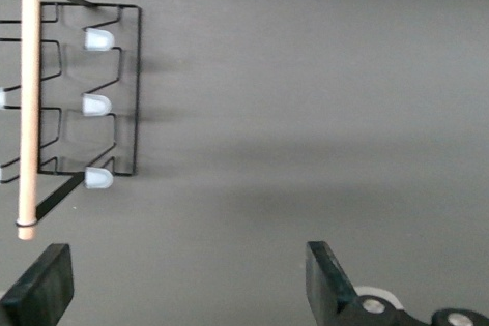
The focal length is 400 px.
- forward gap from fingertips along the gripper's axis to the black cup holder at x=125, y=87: 37.7 cm
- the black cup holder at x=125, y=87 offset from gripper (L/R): 11.0 cm left
